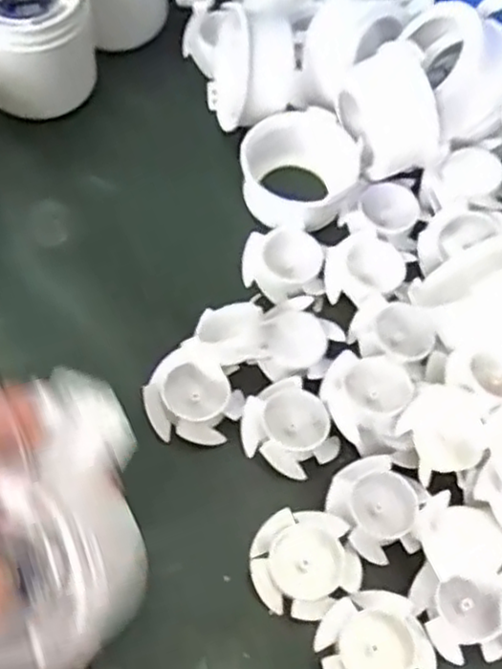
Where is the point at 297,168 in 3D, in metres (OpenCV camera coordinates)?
(0.023, -0.081, 0.374)

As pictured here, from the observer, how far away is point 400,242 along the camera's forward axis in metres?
0.344

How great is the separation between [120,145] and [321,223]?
0.355ft

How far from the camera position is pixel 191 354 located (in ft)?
0.977

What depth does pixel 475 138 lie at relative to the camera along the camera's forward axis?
35.9cm

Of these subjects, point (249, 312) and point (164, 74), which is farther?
point (164, 74)

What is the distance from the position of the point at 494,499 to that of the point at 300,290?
11.9 cm

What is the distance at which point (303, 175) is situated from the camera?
37.7cm

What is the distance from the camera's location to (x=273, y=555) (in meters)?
0.265

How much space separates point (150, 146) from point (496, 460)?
22.6cm

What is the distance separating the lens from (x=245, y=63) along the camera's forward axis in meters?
0.354

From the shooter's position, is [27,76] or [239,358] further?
[27,76]

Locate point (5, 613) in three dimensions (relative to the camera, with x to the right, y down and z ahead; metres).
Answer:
(-0.066, 0.075, 0.182)

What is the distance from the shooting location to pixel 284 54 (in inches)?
14.00

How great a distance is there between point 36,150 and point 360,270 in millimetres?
170

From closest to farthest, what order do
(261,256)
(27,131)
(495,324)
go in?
(495,324)
(261,256)
(27,131)

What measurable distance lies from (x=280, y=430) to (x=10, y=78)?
0.211 meters

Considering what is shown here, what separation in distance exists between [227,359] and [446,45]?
187 mm

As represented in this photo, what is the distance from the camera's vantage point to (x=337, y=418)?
11.39 inches

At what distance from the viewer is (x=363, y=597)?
26.0 cm

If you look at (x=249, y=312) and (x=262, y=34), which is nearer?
(x=249, y=312)

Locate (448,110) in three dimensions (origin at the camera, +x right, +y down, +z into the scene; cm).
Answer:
(8.7, -9.8, 34.3)

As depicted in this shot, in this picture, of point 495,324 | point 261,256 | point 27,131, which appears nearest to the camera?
point 495,324
